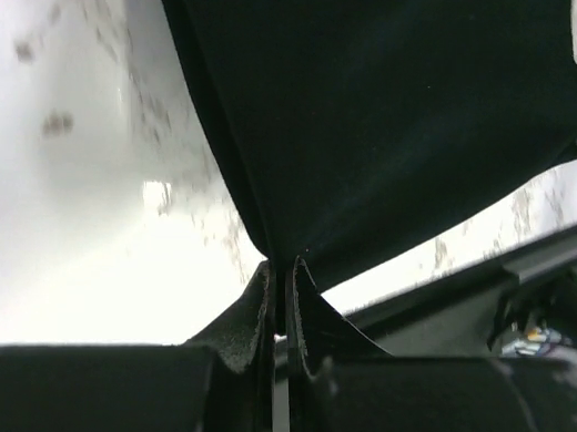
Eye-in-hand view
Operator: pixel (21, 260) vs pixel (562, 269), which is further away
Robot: Pixel (562, 269)
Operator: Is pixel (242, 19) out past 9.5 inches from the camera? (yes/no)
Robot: No
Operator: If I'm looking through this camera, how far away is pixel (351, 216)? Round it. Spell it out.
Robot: Nine inches
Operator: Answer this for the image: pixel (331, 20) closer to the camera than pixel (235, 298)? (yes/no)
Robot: Yes
